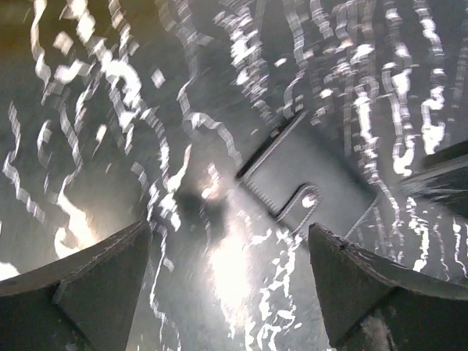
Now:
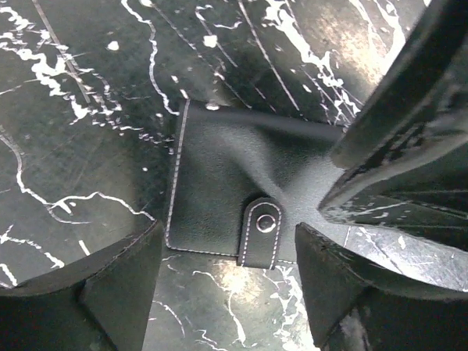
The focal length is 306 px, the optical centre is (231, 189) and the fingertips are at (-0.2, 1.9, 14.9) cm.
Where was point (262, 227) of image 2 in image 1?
[305, 203]
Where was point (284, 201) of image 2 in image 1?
[325, 192]
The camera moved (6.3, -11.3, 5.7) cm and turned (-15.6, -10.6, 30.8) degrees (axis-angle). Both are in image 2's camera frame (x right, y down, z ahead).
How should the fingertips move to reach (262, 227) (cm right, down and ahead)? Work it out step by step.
Same point in image 1: (305, 203)
Lens distortion: small
With the camera's turn undone = (305, 203) rotated by (15.6, 10.6, -30.8) degrees = (344, 59)
Disparity in y = 59 - 227 = -168 px
Pixels from centre = 59 - 189 = -130 px
Depth = (focal length × move down - pixels from centre × move ahead) / disparity = (306 × (-11.3) - (-130) × 5.7) / (-168) = (-3457.8 - (-741)) / (-168) = -2716.8 / (-168) = 16.2 cm
Right of the camera = (x - centre x) × depth / focal length = (262 - 231) × 16.2 / 306 = 1.6 cm
Down from the camera = (y - centre y) × depth / focal length = (227 - 189) × 16.2 / 306 = 2.0 cm
From the fingertips = (right, down, depth) - fingertips = (1.6, 2.0, 16.2) - (-0.2, 1.9, 14.9) = (1.8, 0.1, 1.3) cm
If I closed now, would that point be between the fingertips? maybe
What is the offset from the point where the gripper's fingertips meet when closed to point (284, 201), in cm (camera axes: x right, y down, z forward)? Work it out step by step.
Same point in image 1: (325, 192)
Lens distortion: small
With the camera's turn undone = (325, 192) rotated by (15.6, 10.6, -30.8) degrees = (359, 35)
Disparity in y = 35 - 201 = -166 px
Pixels from centre = 35 - 189 = -154 px
Depth = (focal length × move down - pixels from centre × move ahead) / disparity = (306 × (-11.3) - (-154) × 5.7) / (-166) = (-3457.8 - (-877.8)) / (-166) = -2580 / (-166) = 15.5 cm
Right of the camera = (x - centre x) × depth / focal length = (284 - 231) × 15.5 / 306 = 2.7 cm
Down from the camera = (y - centre y) × depth / focal length = (201 - 189) × 15.5 / 306 = 0.6 cm
From the fingertips = (right, down, depth) - fingertips = (2.7, 0.6, 15.5) - (-0.2, 1.9, 14.9) = (2.9, -1.3, 0.6) cm
If I closed now, would that point be between the fingertips? maybe
